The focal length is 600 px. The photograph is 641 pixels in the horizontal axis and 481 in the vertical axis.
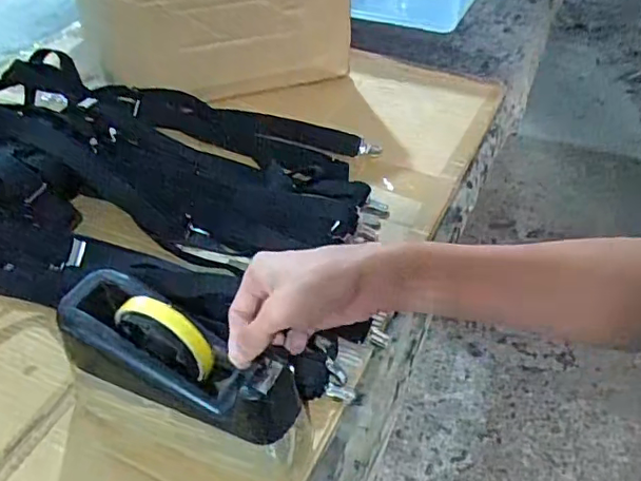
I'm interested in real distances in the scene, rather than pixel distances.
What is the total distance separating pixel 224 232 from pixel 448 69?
524 millimetres

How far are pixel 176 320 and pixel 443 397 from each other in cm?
108.6

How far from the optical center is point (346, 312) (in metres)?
0.40

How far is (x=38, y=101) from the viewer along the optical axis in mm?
723

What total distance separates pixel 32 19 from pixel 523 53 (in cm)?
91.0

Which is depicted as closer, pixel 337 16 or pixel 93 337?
pixel 93 337

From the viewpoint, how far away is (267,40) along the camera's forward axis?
2.656ft

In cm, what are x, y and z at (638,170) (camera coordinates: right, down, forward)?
(116.1, -25.6, 218.3)

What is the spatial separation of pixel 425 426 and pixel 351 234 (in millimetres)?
856

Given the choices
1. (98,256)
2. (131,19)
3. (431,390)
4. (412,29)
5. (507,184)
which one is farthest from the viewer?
(507,184)

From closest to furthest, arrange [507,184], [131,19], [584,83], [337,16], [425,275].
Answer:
[425,275] < [131,19] < [337,16] < [507,184] < [584,83]

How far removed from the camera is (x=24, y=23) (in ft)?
3.69

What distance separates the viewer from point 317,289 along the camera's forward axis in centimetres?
38.8

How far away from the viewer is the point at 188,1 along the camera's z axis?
74.1cm

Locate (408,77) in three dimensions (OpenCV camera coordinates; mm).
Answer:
(136, -252, 923)

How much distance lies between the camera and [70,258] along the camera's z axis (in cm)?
60.6

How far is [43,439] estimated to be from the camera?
48.9 centimetres

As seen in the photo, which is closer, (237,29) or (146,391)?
(146,391)

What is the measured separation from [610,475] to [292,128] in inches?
41.06

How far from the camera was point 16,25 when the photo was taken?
1114 mm

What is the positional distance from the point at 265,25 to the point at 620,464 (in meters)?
1.16

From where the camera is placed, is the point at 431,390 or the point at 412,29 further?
the point at 431,390

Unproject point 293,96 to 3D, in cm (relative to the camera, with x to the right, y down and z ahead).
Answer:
(-3.8, -20.3, 84.2)
